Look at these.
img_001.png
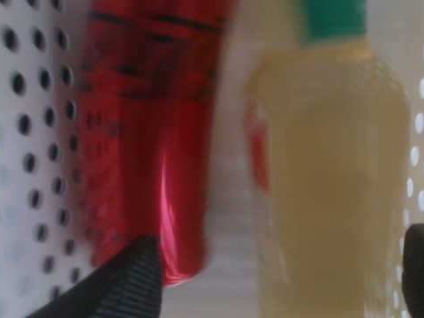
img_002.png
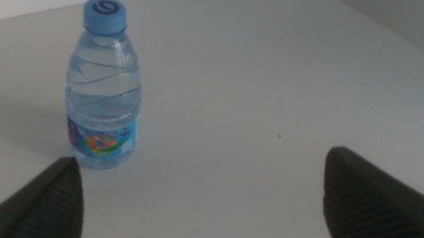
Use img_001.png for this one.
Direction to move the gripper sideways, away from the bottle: left.
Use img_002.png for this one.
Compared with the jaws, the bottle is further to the left in the image.
